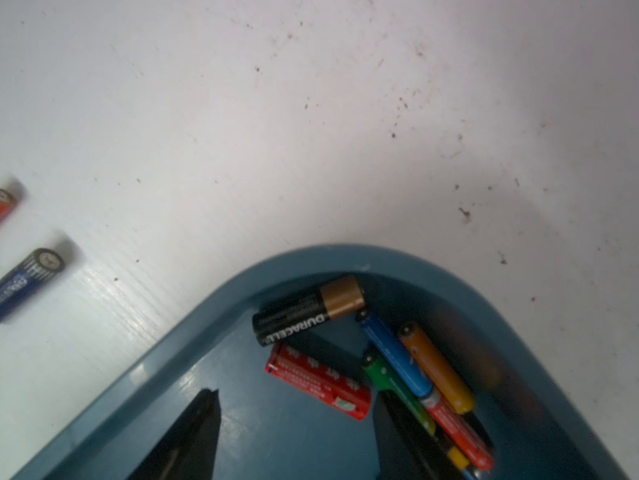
Give me the longest visible dimension of the black battery seen at (307, 311). Measure in millimetres. Digits only.
Answer:
49
So which is further, the boxed red battery seen at (317, 383) or the box?
Answer:
boxed red battery
How far into the scene is the black battery seen at (307, 311), counting from the camera (millimetres)? Digits only.
Answer:
118
